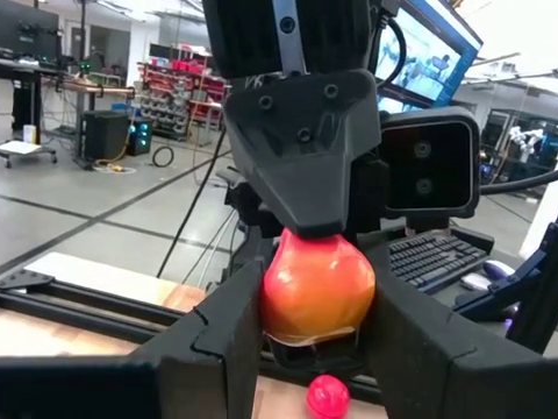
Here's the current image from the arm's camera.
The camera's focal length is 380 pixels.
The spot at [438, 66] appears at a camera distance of 101 centimeters.
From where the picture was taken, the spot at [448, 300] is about 70 centimeters away.
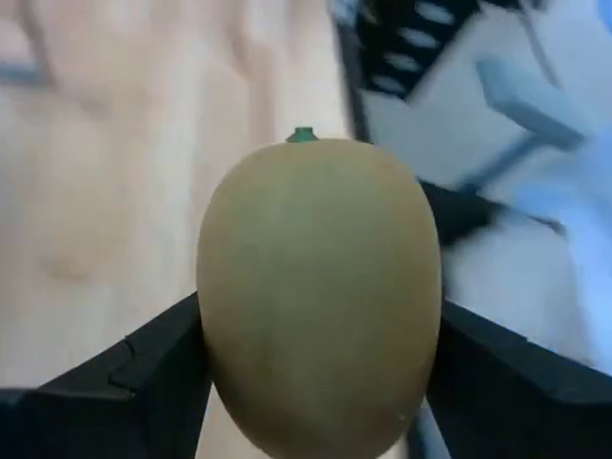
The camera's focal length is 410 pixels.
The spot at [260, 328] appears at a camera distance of 8 centimeters.
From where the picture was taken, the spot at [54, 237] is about 26 centimeters away.
